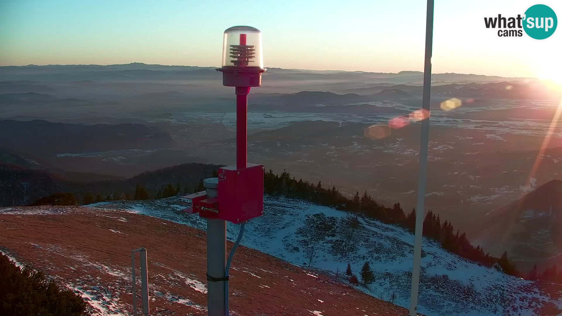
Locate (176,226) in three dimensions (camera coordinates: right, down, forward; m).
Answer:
(-5.44, 3.58, 22.72)

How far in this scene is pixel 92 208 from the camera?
22.5 meters

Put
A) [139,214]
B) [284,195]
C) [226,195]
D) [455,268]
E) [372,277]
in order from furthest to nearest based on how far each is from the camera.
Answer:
[284,195] > [455,268] > [372,277] > [139,214] > [226,195]

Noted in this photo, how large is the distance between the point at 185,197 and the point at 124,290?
18.6ft

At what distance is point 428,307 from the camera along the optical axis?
2550 centimetres

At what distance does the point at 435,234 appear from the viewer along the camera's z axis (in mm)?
48219

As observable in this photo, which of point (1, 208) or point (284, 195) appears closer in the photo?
point (1, 208)

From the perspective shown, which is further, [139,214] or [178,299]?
[139,214]

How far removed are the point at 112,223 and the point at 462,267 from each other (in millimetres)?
26781

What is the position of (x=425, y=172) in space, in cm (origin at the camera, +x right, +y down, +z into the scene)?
(207, 21, 627)

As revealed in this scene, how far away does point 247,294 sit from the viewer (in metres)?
13.5

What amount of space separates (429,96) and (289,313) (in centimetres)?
827

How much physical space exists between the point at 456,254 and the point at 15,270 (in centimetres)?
3978

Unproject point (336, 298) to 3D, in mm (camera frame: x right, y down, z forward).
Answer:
(2206, 5600, 17516)

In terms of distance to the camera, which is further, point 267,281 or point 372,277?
point 372,277

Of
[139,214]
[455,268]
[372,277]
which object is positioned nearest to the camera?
[139,214]

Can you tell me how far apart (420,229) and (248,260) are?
15.6 meters

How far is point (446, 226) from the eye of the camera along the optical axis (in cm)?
5525

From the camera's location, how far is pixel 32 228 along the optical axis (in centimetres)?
1419

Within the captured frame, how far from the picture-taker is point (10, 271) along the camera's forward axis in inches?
257

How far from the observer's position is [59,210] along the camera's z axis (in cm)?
1919

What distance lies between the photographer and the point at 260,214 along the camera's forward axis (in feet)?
16.7

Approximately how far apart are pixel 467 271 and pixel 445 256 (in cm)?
353
